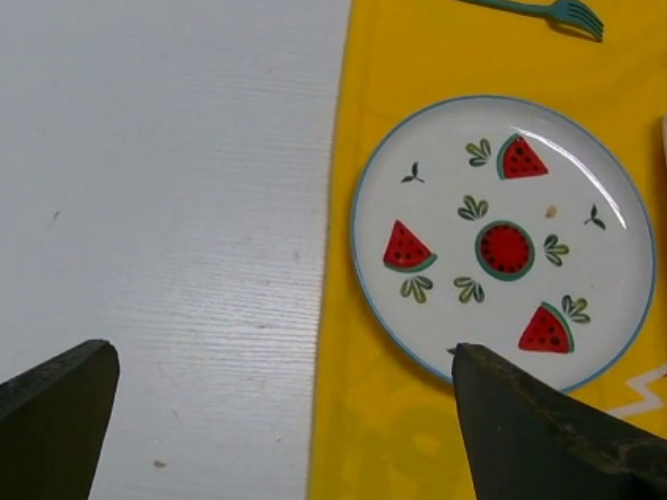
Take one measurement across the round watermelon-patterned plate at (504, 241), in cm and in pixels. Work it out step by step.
True size ≈ 20.5 cm
Opposite edges: (351, 226), (654, 255)
Apparent size = sqrt((654 - 351)^2 + (255 - 226)^2) = 304 px
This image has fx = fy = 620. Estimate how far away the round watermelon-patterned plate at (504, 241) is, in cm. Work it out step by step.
Distance from the camera = focal length * true size / apparent size = 620 * 20.5 / 304 = 41.8 cm
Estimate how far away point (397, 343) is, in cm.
36.9
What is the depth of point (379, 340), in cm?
38.7
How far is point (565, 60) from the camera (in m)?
0.46
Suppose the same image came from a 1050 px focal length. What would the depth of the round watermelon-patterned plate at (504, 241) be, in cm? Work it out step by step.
Distance from the camera = focal length * true size / apparent size = 1050 * 20.5 / 304 = 70.8 cm
